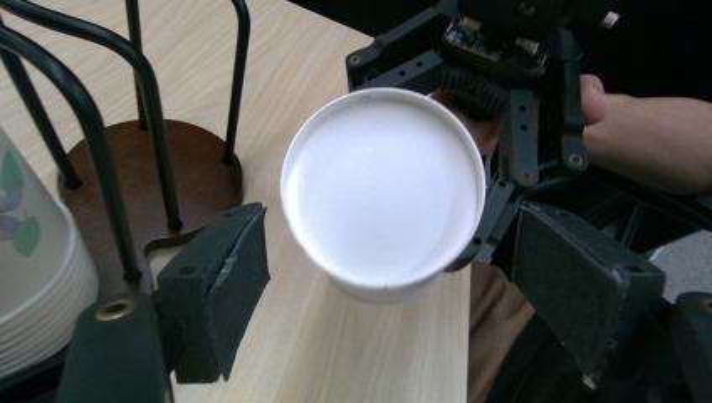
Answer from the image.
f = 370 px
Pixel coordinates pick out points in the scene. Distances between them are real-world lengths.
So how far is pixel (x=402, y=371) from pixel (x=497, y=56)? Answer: approximately 0.177 m
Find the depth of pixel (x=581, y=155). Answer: approximately 0.150 m
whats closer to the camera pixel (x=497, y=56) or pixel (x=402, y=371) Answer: pixel (x=497, y=56)
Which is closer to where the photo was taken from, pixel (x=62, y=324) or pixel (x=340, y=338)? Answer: pixel (x=62, y=324)
